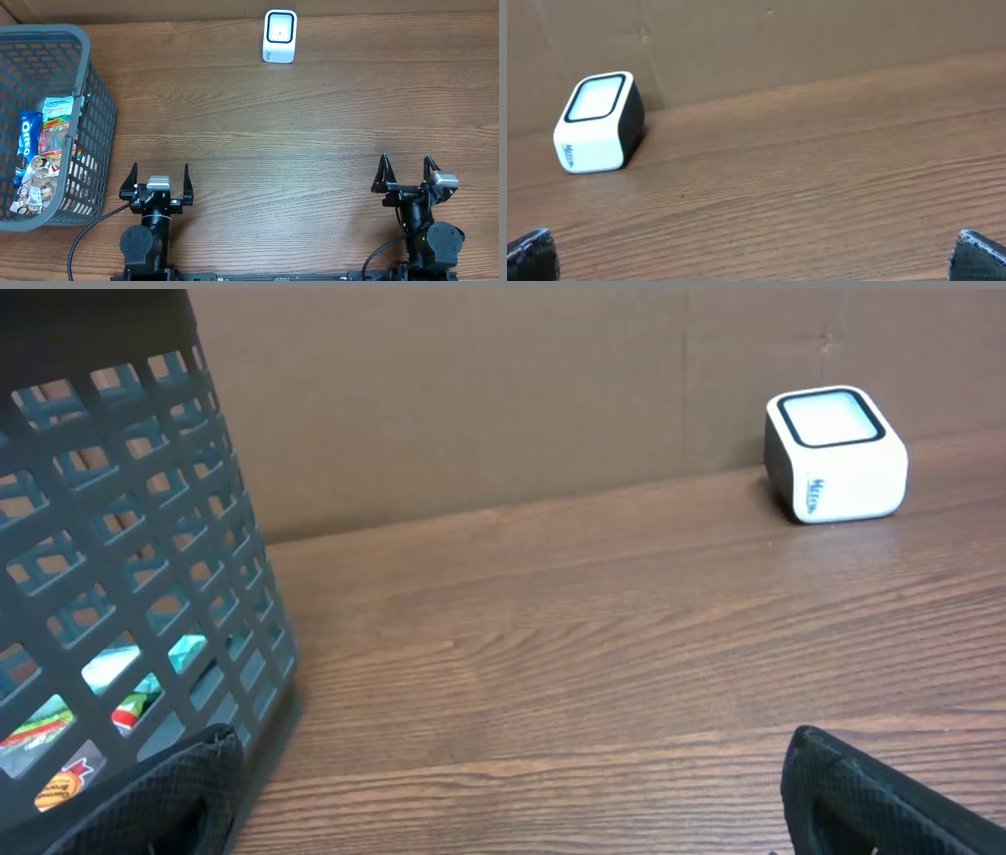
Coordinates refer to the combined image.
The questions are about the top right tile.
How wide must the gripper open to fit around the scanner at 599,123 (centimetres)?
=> 11.5
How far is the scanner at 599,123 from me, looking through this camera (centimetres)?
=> 50.2
